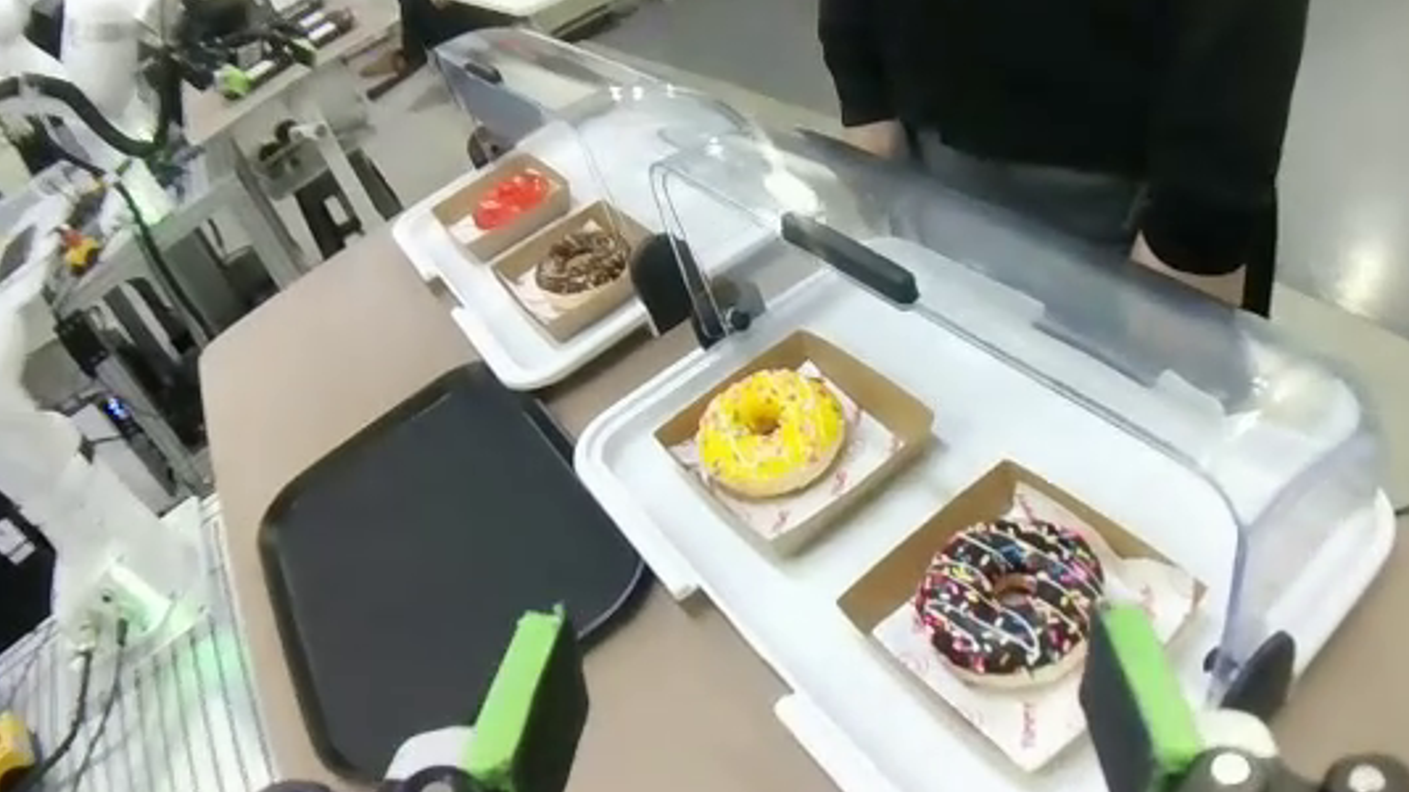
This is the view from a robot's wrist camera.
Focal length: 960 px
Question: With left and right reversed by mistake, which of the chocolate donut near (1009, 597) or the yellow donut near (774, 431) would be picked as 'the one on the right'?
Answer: the yellow donut

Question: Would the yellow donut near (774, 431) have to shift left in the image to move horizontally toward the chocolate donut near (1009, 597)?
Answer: no

